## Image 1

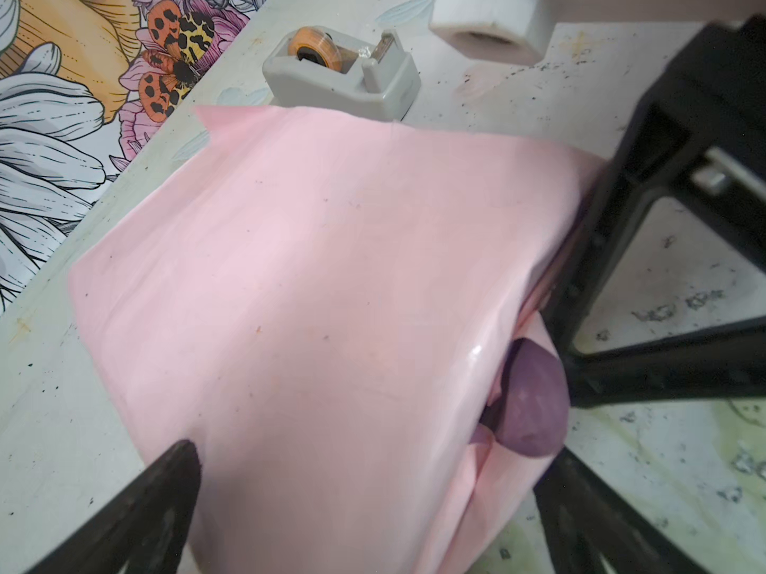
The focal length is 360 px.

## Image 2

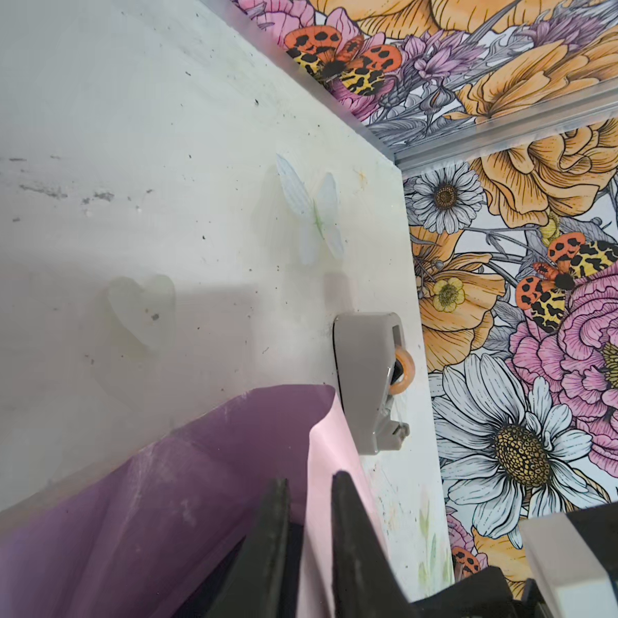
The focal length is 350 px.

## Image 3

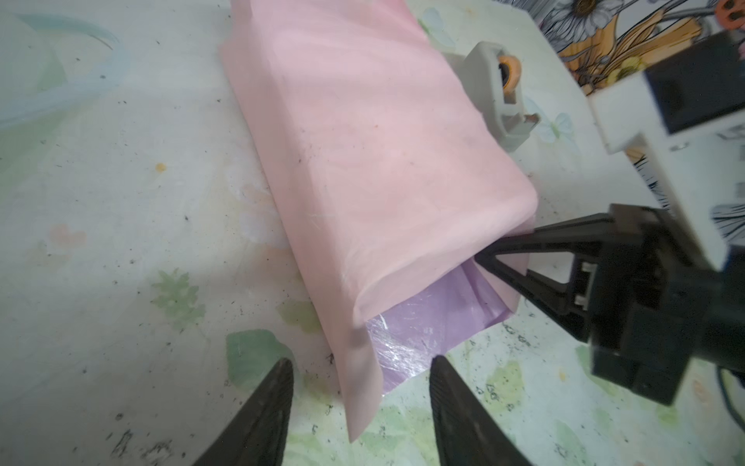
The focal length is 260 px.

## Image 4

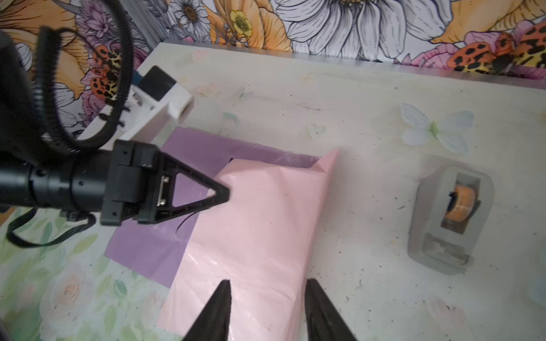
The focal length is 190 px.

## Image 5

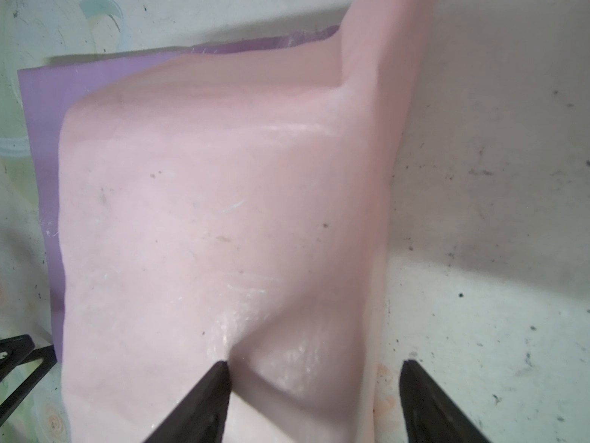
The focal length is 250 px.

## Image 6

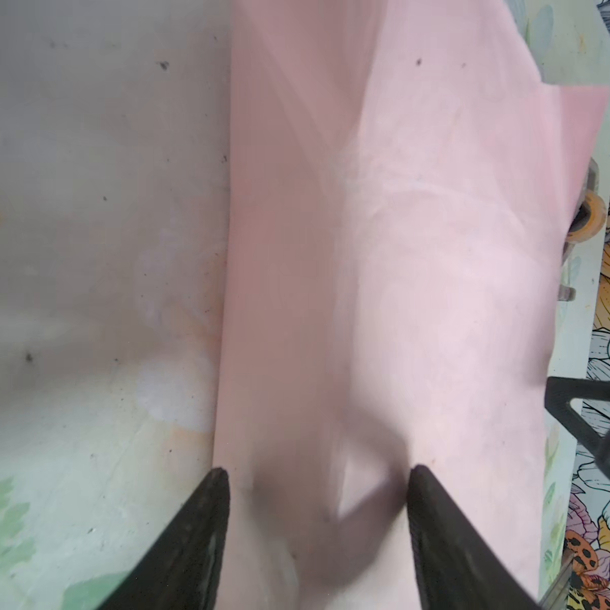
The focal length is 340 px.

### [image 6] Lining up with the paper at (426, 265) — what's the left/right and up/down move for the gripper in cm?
2.7 centimeters right; 5.6 centimeters up

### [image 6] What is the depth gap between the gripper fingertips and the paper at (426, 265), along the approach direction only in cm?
1.6 centimeters

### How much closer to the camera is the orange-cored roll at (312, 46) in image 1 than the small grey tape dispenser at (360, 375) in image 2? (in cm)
4.4 centimeters

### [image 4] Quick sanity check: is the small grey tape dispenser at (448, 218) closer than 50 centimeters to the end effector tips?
Yes

